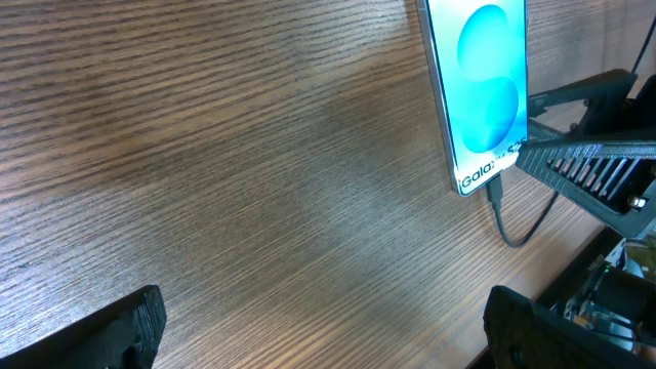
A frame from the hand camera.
1. Need depth of the spot at (252, 200) from the camera. Tell me briefly.
Seen from the camera, the spot at (252, 200) lies at a depth of 15.0 centimeters.
2. am i right that the spot at (197, 252) is further from camera than the spot at (119, 344)
Yes.
3. Compute the depth of the spot at (43, 152) in camera coordinates. Tell me briefly.
The spot at (43, 152) sits 10.3 centimeters from the camera.
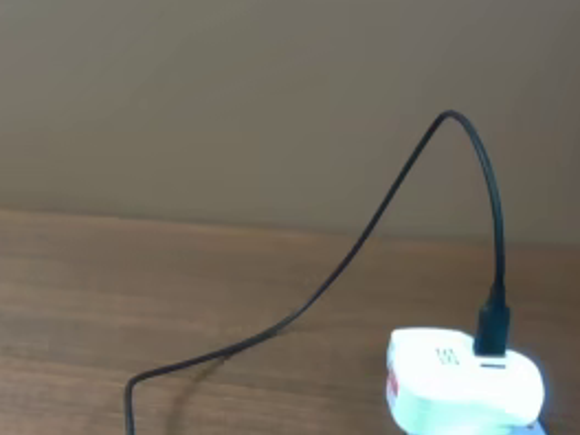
4. Need depth of the spot at (365, 1) from the camera. Tell me briefly.
Seen from the camera, the spot at (365, 1) lies at a depth of 56.4 centimeters.
5. am i right that the spot at (376, 218) is further from camera than the spot at (389, 313)
Yes.
6. Compute the depth of the spot at (31, 280) in camera coordinates. Tell me briefly.
The spot at (31, 280) sits 51.4 centimeters from the camera.
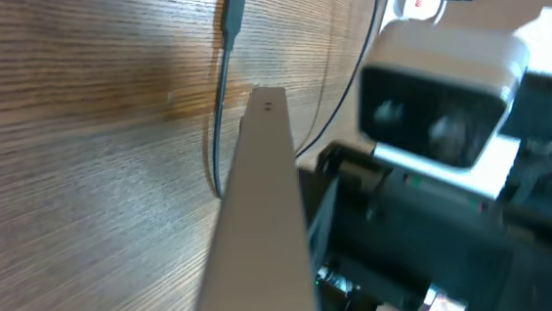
7. Need depth of the spot at (7, 63) from the camera. Tell me briefly.
Seen from the camera, the spot at (7, 63) lies at a depth of 10.7 centimeters.
8. am i right that the spot at (533, 86) is further from camera than the spot at (396, 277)
No.
9. Compute the depth of the spot at (481, 236) in camera coordinates. Tell me briefly.
The spot at (481, 236) sits 11.3 centimeters from the camera.
